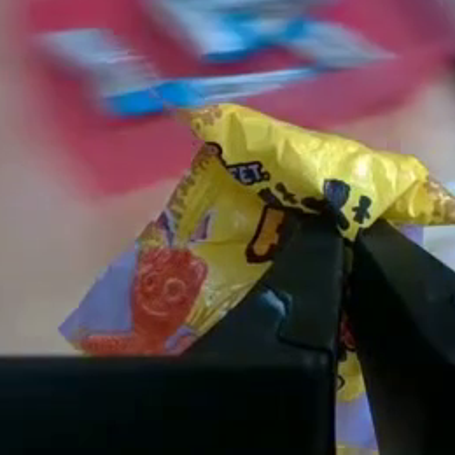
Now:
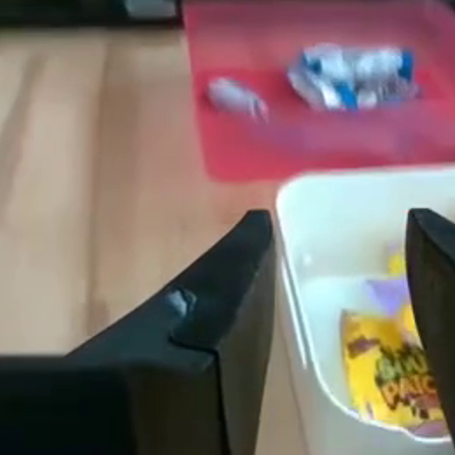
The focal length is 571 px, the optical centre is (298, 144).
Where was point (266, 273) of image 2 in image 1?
on the gripper
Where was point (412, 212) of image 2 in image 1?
moved
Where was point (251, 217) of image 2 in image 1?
on the gripper
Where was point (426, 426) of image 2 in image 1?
out of view
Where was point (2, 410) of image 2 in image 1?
on the gripper
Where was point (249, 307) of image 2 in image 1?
on the gripper
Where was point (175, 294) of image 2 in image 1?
on the gripper
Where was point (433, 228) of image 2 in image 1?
on the gripper
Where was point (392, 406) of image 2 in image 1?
out of view
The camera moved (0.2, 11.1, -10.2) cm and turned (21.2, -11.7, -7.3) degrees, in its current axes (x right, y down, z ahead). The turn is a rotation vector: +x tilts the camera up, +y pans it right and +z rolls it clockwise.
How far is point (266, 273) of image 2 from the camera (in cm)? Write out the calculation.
Match in image 1: it moves with the camera, so can't triangulate
Depth ≈ 8.3 cm
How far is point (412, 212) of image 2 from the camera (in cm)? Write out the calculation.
Match in image 1: it moved, so can't triangulate
Depth ≈ 11.1 cm
